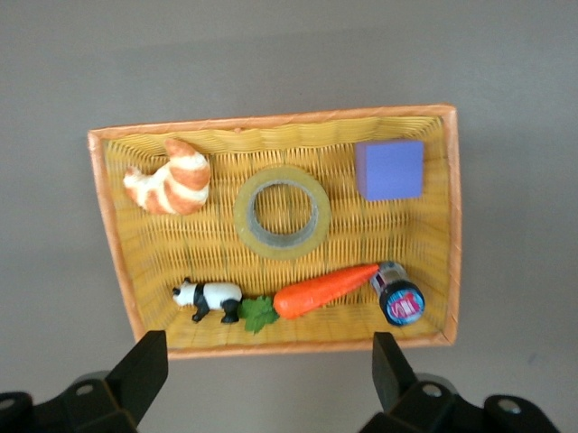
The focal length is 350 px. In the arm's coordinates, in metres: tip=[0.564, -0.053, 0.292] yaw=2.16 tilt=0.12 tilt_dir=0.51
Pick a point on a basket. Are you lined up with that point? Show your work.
Basket: at (157, 250)
Where the gripper would land: (285, 221)
Error right in the image ≈ -0.169 m
Error up in the image ≈ -0.034 m
Image right, in the arm's axes = (cos(yaw), sin(yaw)) = (cos(2.16), sin(2.16)) = (-0.556, 0.831)
Image up, in the arm's axes = (-sin(yaw), cos(yaw)) = (-0.831, -0.556)
Move = error right × image right + error up × image up = -0.169 × (-0.556, 0.831) + (-0.034) × (-0.831, -0.556) = (0.122, -0.122) m
Target = tip + move = (0.564, -0.053) + (0.122, -0.122) = (0.686, -0.175) m
Length of the move = √(0.122² + (-0.122)²) = 0.173 m
Lined up (within 0.02 m)? 0.173 ≥ 0.02, so no
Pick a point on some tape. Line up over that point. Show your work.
Tape: at (272, 245)
Where the gripper would land: (285, 221)
Error right in the image ≈ -0.016 m
Error up in the image ≈ -0.020 m
Image right, in the arm's axes = (cos(yaw), sin(yaw)) = (cos(2.16), sin(2.16)) = (-0.556, 0.831)
Image up, in the arm's axes = (-sin(yaw), cos(yaw)) = (-0.831, -0.556)
Move = error right × image right + error up × image up = -0.016 × (-0.556, 0.831) + (-0.020) × (-0.831, -0.556) = (0.026, -0.002) m
Target = tip + move = (0.564, -0.053) + (0.026, -0.002) = (0.590, -0.055) m
Length of the move = √(0.026² + (-0.002)²) = 0.026 m
Already lined up (within 0.02 m)? 0.026 ≥ 0.02, so no
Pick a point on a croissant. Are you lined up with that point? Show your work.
Croissant: at (177, 189)
Where the gripper would land: (285, 221)
Error right in the image ≈ -0.120 m
Error up in the image ≈ 0.051 m
Image right, in the arm's axes = (cos(yaw), sin(yaw)) = (cos(2.16), sin(2.16)) = (-0.556, 0.831)
Image up, in the arm's axes = (-sin(yaw), cos(yaw)) = (-0.831, -0.556)
Move = error right × image right + error up × image up = -0.120 × (-0.556, 0.831) + 0.051 × (-0.831, -0.556) = (0.024, -0.128) m
Target = tip + move = (0.564, -0.053) + (0.024, -0.128) = (0.588, -0.181) m
Length of the move = √(0.024² + (-0.128)²) = 0.130 m
Lined up (within 0.02 m)? 0.130 ≥ 0.02, so no
